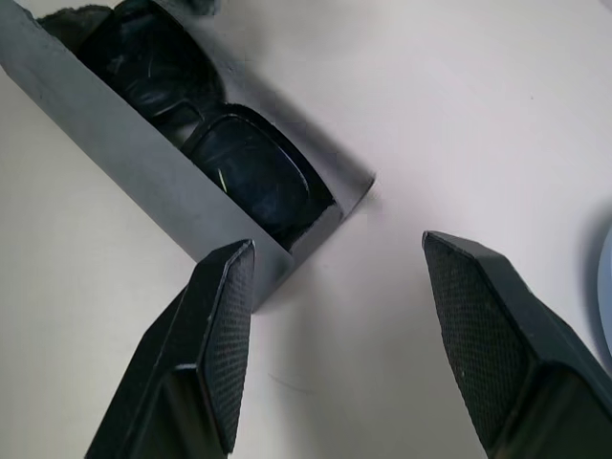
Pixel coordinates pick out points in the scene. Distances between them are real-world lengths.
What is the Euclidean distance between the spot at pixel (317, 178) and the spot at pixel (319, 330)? 61 mm
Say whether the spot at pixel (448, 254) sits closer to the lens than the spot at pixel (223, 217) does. Yes
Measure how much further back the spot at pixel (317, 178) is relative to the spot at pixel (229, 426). 82 mm
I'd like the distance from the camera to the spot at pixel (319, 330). 148 mm
